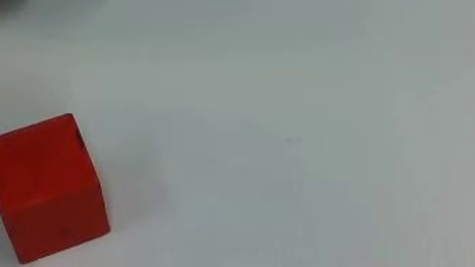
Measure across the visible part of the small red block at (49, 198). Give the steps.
Actual span ≈ 6.6 cm
Edge pixels: (26, 127), (66, 248)
Apparent span = √((66 - 26)² + (248 - 127)²) = 127 px
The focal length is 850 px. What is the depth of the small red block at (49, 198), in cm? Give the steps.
Distance = focal length × actual span / apparent span = 850 × 6.6 / 127 = 44.2 cm
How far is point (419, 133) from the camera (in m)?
0.482
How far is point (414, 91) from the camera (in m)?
0.502
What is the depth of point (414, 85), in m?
0.505
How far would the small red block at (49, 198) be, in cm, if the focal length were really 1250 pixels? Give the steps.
Distance = focal length × actual span / apparent span = 1250 × 6.6 / 127 = 65.0 cm
